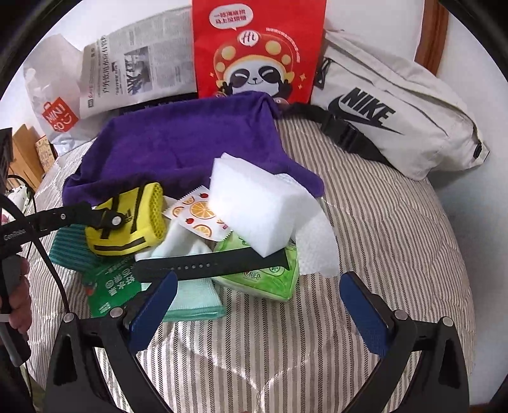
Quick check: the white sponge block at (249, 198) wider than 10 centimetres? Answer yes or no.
no
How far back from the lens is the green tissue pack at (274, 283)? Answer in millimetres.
About 152 millimetres.
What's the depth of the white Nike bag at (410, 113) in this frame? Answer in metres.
Looks like 0.20 metres.
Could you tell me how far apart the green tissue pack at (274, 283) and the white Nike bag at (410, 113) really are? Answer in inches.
Estimated: 12 inches.
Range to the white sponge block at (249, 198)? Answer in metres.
0.14 metres, roughly.
